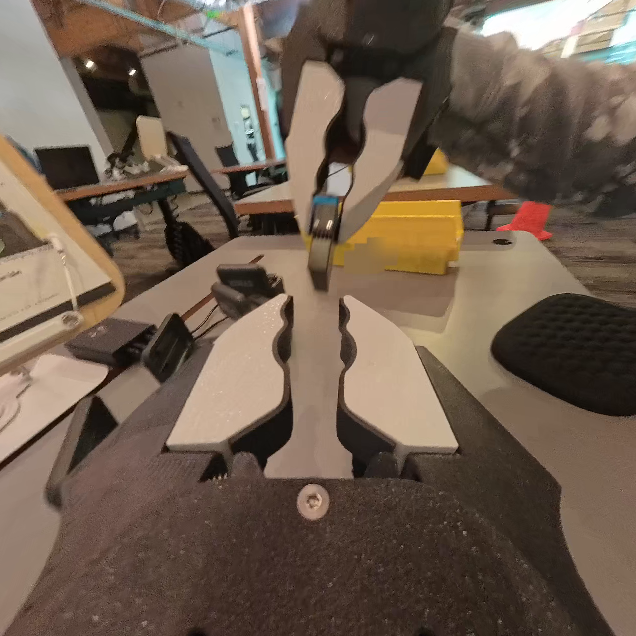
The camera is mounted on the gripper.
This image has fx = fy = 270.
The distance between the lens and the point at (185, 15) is 407.8 cm.
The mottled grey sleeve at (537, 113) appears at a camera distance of 21.3 cm.
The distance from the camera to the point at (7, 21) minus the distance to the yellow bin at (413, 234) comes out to 261.8 cm.
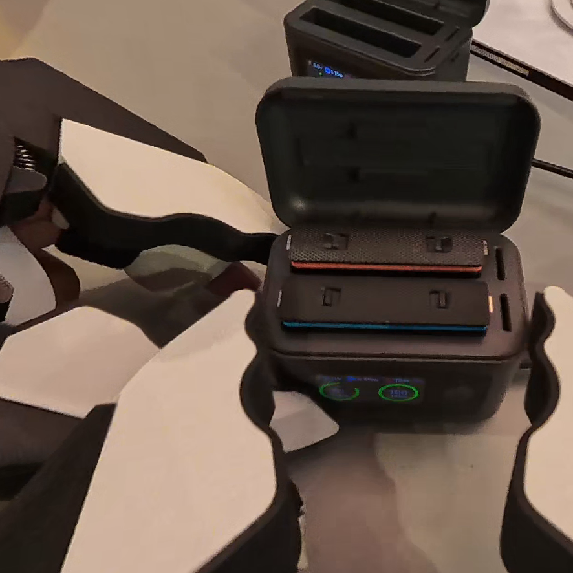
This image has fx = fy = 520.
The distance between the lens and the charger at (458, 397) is 14.7 cm.
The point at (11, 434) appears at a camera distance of 11.8 cm.
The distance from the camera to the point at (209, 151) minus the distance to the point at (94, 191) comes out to 12.0 cm.
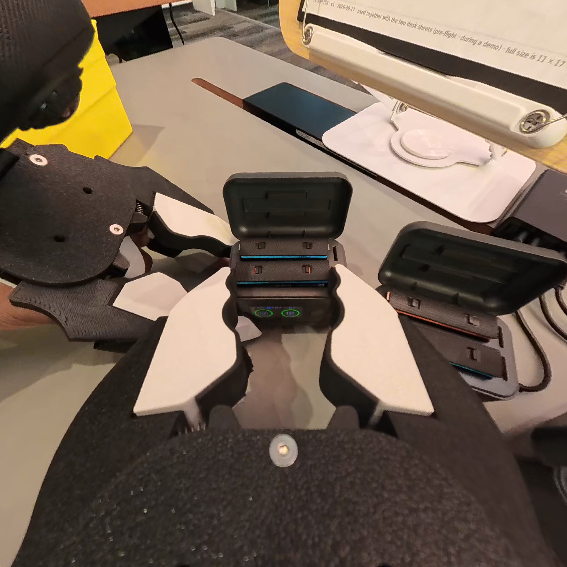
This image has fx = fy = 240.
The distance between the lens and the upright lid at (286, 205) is 15.3 cm.
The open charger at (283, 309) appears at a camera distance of 15.3 cm.
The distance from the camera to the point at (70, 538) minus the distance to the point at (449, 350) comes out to -8.1 cm.
